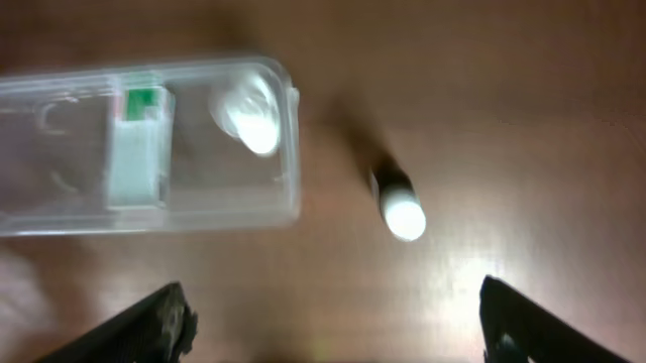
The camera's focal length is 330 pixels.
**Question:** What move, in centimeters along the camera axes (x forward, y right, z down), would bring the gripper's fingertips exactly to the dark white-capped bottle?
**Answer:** (15.9, 5.9, -1.6)

